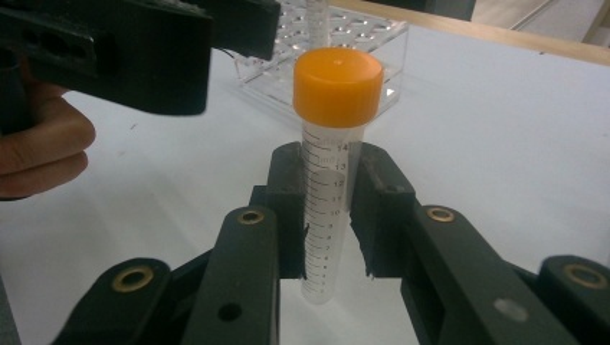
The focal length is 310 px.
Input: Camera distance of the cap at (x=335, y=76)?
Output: 6.1 centimetres
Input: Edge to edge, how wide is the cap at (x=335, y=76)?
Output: 1.8 centimetres
